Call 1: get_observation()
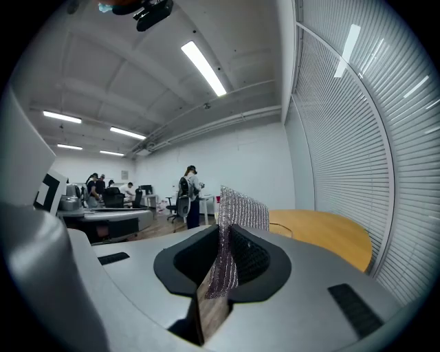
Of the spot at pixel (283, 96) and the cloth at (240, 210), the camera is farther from the spot at pixel (283, 96).
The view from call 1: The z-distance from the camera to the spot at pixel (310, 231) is 0.46 meters.
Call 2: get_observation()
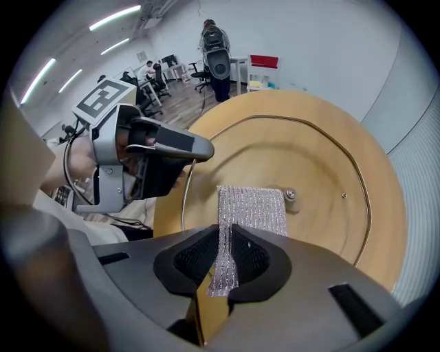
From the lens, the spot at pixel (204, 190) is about 0.20 meters away.
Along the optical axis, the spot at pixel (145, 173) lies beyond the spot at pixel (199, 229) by 0.02 meters.
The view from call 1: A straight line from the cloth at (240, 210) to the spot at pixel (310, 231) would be 0.67 meters long.
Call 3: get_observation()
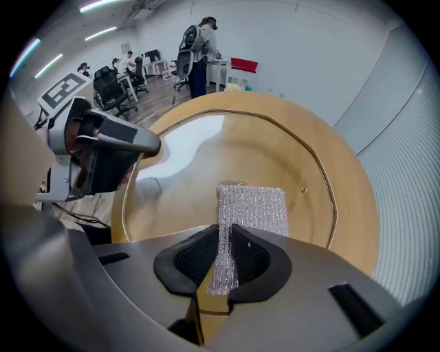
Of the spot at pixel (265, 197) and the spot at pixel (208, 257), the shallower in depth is the spot at pixel (208, 257).
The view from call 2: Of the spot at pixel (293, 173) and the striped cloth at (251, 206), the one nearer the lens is the striped cloth at (251, 206).
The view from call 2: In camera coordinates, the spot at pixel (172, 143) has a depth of 0.11 meters.
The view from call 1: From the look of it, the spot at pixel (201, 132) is 3.05 meters from the camera.
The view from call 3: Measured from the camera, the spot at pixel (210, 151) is 0.22 meters away.
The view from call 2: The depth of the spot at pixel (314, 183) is 0.18 meters.
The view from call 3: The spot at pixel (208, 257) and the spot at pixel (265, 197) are 0.09 meters apart.
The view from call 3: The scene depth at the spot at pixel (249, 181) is 0.19 meters.
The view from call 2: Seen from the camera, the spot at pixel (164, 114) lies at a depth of 1.84 meters.
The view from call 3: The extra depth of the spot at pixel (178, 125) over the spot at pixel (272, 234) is 0.17 meters.
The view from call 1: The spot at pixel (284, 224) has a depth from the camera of 0.65 meters.
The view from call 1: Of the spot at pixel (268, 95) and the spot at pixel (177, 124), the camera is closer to the spot at pixel (268, 95).
